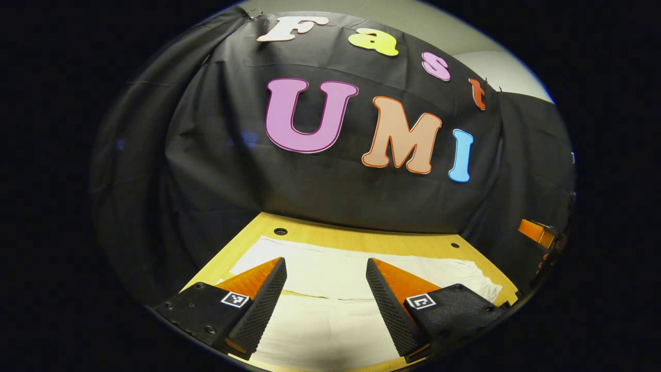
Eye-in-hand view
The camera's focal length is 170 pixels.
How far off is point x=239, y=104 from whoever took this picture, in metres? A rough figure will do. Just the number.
0.48
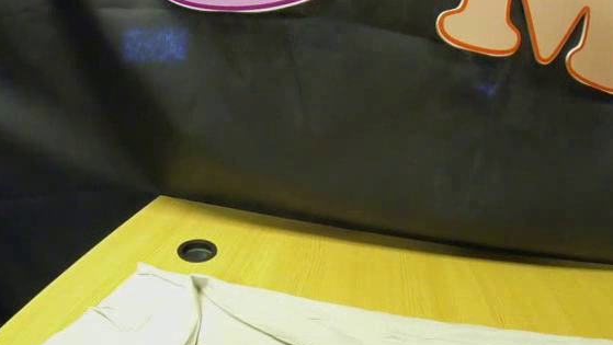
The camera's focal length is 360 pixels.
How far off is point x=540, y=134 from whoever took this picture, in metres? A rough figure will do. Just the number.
0.37
